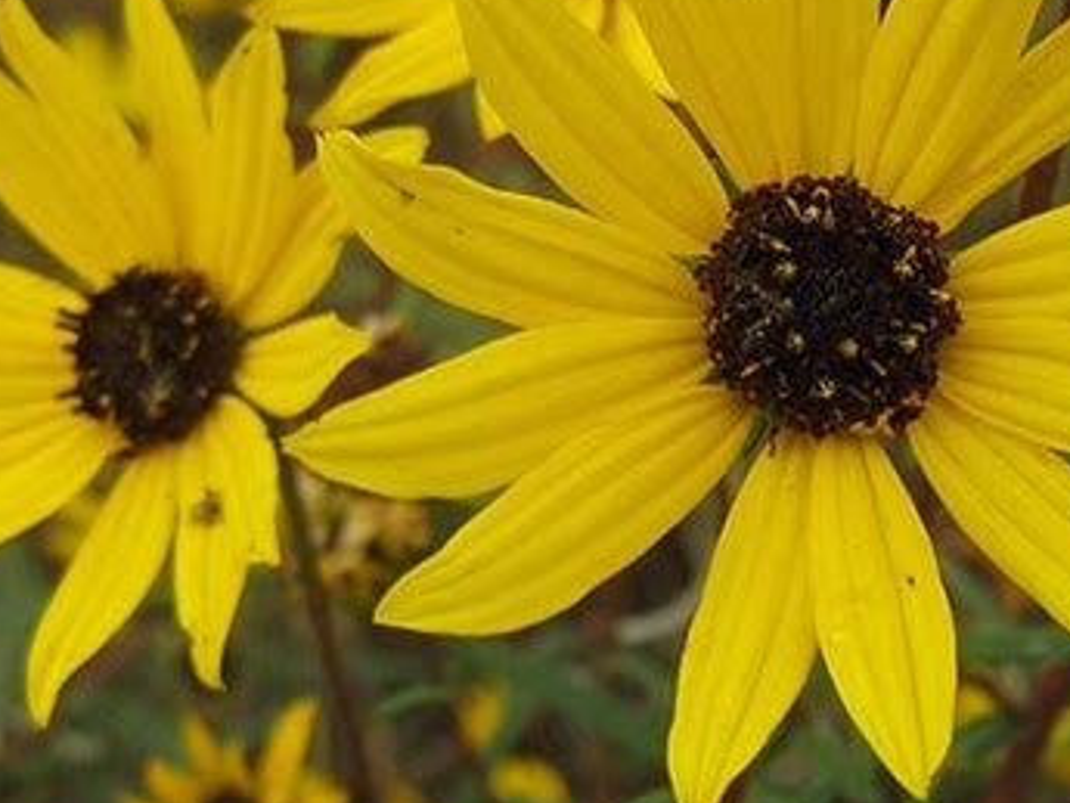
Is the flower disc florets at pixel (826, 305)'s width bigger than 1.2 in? No.
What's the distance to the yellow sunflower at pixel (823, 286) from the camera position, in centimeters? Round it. 23 cm.
